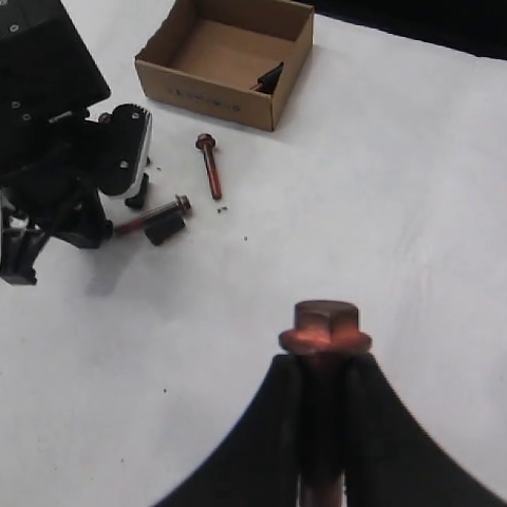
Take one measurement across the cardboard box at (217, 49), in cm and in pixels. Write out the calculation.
Real size ≈ 16.0 cm
Edges: (154, 33), (300, 72)
Size in the image = sqrt((300 - 154)^2 + (72 - 33)^2) = 151 px
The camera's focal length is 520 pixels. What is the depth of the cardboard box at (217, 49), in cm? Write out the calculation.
Distance from the camera = focal length * real size / size in the image = 520 * 16.0 / 151 = 55.1 cm
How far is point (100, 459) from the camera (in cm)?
39.7
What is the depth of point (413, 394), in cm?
42.5
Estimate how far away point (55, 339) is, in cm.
44.1
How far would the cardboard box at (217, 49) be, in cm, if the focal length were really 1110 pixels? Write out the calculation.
Distance from the camera = focal length * real size / size in the image = 1110 * 16.0 / 151 = 117.6 cm
